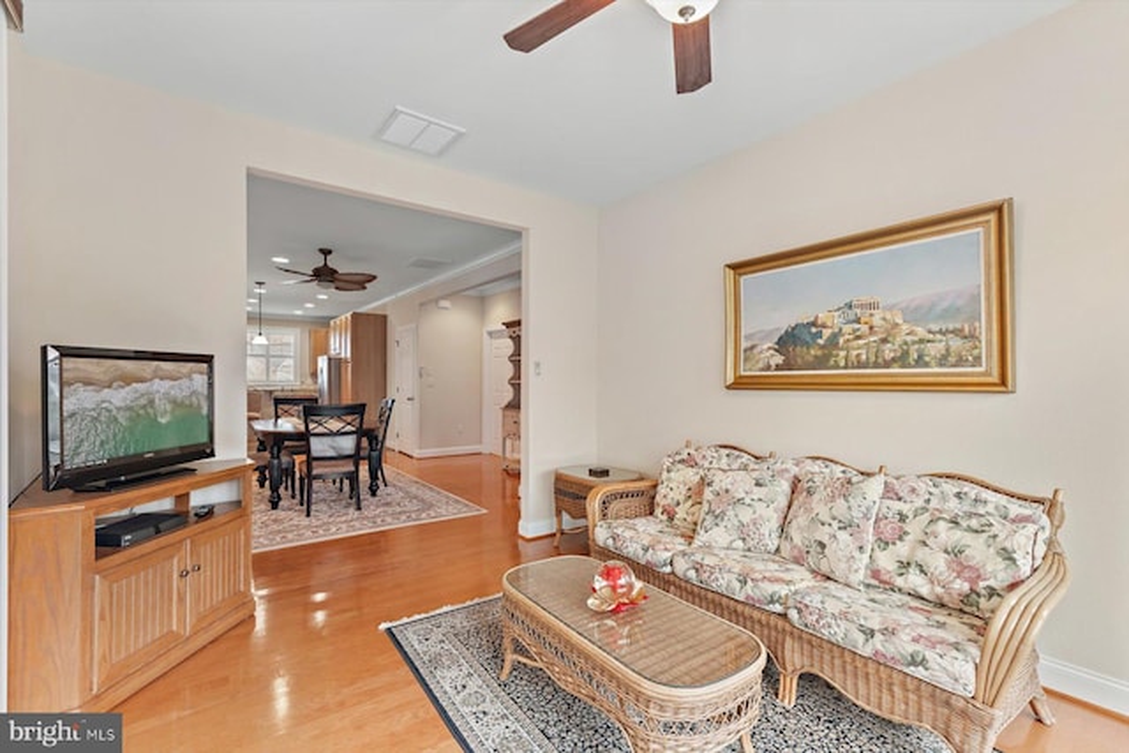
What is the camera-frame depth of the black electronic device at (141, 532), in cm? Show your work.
Edges: (95, 539), (188, 516)
Physical size across the view ~ 38.7 cm
Apparent size = sqrt((188 - 95)**2 + (539 - 516)**2) = 96 px
Focal length ~ 510 px
Depth = focal length * physical size / apparent size = 510 * 38.7 / 96 = 205.6 cm
